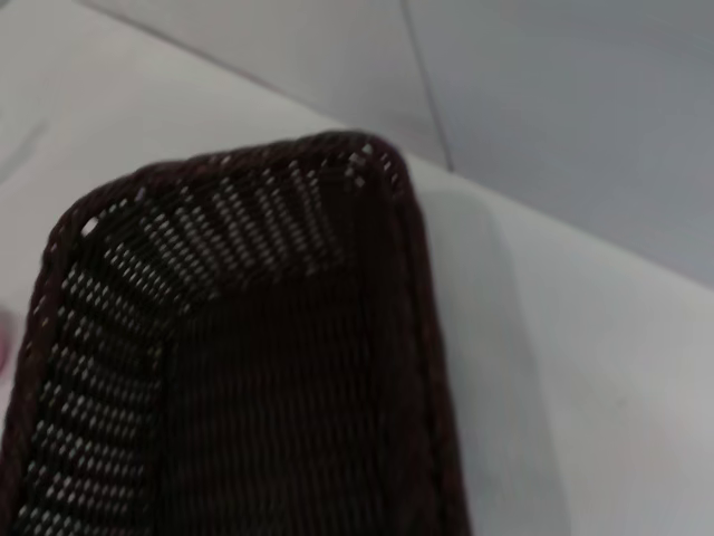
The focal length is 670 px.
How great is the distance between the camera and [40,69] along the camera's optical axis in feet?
2.144

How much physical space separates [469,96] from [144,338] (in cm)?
24.9

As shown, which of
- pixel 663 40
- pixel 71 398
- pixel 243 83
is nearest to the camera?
pixel 663 40

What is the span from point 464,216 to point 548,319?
0.092 meters

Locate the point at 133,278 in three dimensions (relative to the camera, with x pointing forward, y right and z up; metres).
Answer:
(0.421, -0.144, -0.006)

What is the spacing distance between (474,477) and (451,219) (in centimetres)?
16.5

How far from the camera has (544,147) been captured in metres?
0.365

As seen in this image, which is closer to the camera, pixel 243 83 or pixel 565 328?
pixel 565 328

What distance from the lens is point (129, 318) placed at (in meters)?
0.422

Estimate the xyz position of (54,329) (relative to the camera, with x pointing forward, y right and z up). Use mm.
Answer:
(359, -163, -32)

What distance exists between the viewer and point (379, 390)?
38.0 centimetres

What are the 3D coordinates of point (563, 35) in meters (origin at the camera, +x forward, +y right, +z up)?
(0.287, 0.084, 0.099)

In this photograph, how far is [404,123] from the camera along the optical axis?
0.451m

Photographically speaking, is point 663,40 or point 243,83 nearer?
point 663,40

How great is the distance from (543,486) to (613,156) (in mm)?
167

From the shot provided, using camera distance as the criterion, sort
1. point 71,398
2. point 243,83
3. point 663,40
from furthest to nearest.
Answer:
1. point 243,83
2. point 71,398
3. point 663,40

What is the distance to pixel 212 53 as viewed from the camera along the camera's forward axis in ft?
1.885

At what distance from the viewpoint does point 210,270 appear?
441 millimetres

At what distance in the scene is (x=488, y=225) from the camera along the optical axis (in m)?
0.428

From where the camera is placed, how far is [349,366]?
1.303 ft

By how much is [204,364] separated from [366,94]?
20.6 centimetres

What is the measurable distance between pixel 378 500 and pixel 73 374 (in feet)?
0.579

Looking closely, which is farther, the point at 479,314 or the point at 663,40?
the point at 479,314
